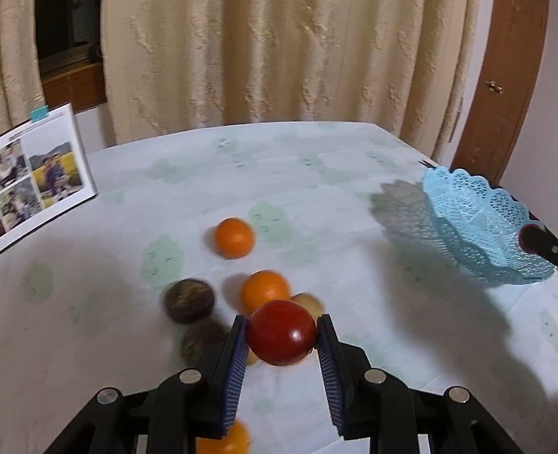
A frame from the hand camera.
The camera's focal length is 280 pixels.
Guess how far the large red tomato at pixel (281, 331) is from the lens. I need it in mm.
102 mm

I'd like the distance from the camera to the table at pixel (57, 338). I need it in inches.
6.8 in

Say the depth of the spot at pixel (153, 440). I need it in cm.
4.6 cm

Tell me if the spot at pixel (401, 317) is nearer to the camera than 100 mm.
No

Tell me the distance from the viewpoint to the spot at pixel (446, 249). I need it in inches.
11.7 in

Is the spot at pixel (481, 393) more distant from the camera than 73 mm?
Yes

